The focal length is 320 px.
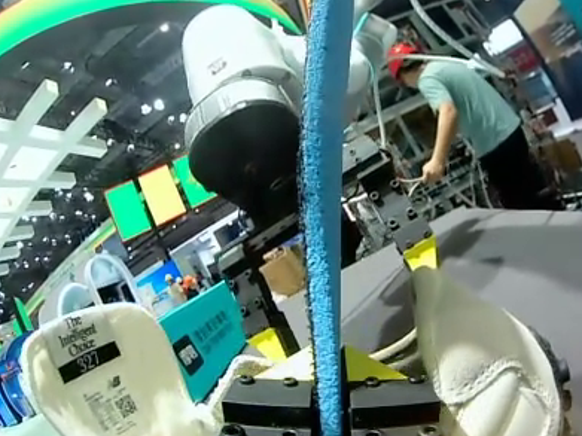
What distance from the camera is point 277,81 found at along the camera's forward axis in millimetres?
232

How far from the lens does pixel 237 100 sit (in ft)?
0.501

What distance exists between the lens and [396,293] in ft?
1.498

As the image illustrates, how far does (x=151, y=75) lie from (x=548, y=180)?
232.70 inches

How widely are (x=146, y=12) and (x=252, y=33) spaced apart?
451.0 centimetres

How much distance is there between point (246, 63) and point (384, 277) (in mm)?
483

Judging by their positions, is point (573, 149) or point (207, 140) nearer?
point (207, 140)

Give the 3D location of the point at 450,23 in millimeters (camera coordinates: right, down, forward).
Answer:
(1232, -1664, 2012)

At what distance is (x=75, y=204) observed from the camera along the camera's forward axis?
20.947 ft

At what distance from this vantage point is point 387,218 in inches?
6.74

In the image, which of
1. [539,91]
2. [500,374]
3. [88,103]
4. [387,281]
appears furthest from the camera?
[88,103]

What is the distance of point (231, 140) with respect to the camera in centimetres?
16.0

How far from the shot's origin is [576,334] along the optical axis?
0.445ft

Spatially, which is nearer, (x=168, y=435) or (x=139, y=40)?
(x=168, y=435)

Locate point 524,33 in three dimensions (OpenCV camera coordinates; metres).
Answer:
(3.027, -2.649, 2.874)

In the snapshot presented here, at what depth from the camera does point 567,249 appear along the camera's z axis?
0.240 metres

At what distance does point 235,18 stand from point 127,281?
629.1cm

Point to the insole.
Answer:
[322,161]
